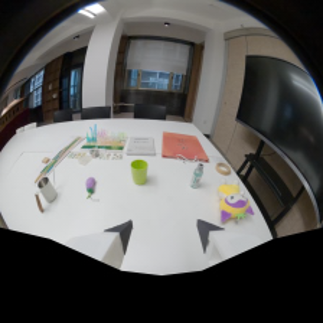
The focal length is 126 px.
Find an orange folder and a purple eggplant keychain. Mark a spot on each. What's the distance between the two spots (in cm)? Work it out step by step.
Orange folder: at (183, 146), depth ≈ 85.9 cm
Purple eggplant keychain: at (91, 186), depth ≈ 45.3 cm
Difference in the image plane ≈ 48.8 cm
Depth difference = 85.9 − 45.3 = 40.6 cm
Straight-line distance = √(difference in the image plane² + depth difference²) = √(48.8² + 40.6²) = 63.5 cm
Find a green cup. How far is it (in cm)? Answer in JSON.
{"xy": [139, 172], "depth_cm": 48.6}
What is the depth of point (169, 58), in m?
3.409
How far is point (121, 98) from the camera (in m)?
4.241
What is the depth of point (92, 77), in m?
1.981
